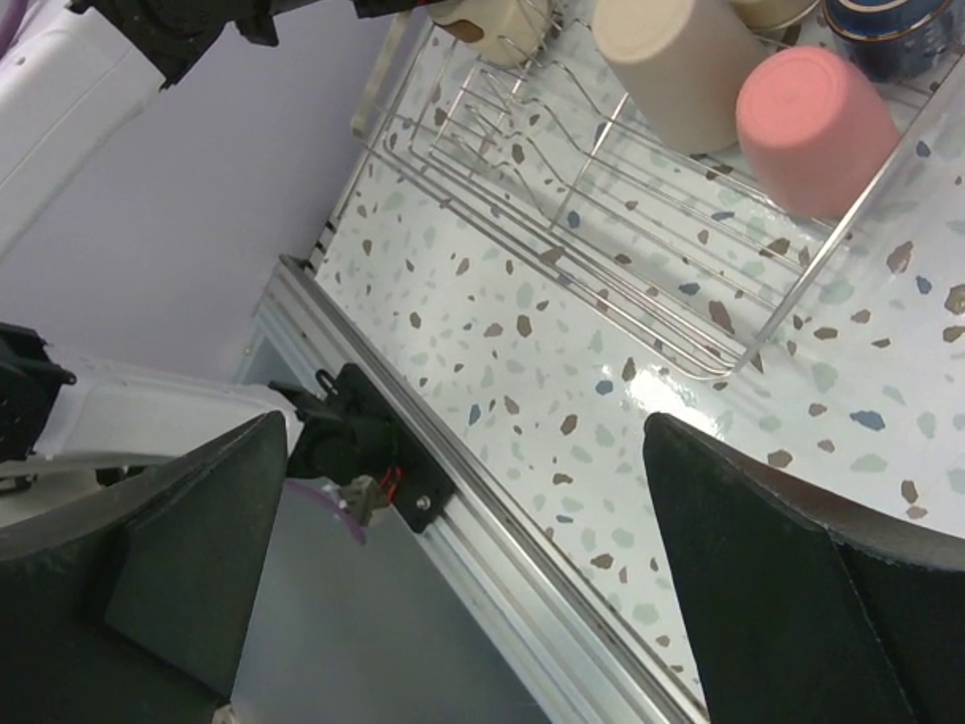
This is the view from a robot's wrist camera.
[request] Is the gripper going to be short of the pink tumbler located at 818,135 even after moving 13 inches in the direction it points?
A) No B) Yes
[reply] A
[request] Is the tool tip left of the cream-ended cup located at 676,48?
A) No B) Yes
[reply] B
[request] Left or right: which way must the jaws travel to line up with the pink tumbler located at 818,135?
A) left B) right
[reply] B
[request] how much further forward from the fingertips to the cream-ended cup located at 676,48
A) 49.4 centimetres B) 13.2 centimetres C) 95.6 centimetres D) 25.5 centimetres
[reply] D
